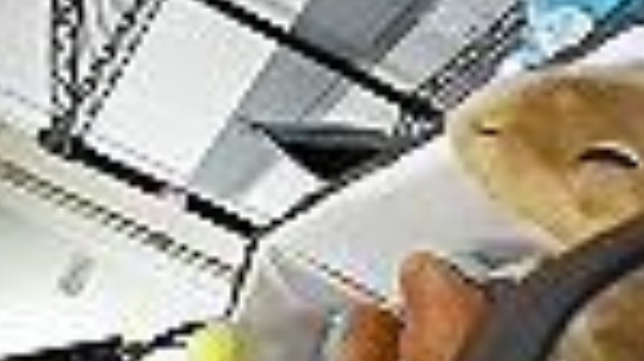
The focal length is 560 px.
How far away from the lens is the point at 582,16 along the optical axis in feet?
1.431

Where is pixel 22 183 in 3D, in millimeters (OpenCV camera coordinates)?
(-1378, 14, 2579)

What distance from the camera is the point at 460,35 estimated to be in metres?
0.824

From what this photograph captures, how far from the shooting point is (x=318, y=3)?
82.4 centimetres

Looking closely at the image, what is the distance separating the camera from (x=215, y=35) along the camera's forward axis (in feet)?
3.316

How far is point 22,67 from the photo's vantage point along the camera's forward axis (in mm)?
1387

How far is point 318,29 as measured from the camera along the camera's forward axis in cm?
86.9

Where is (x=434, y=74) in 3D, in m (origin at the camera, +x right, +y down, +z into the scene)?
(0.180, -0.170, 0.891)

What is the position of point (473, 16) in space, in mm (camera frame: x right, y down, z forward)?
(213, -231, 779)

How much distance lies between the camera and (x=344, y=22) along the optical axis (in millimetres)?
833

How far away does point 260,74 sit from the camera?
1.044m

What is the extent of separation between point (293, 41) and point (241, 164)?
59.6 centimetres

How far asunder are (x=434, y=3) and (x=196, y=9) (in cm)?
43.4

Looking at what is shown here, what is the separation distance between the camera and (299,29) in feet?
2.899
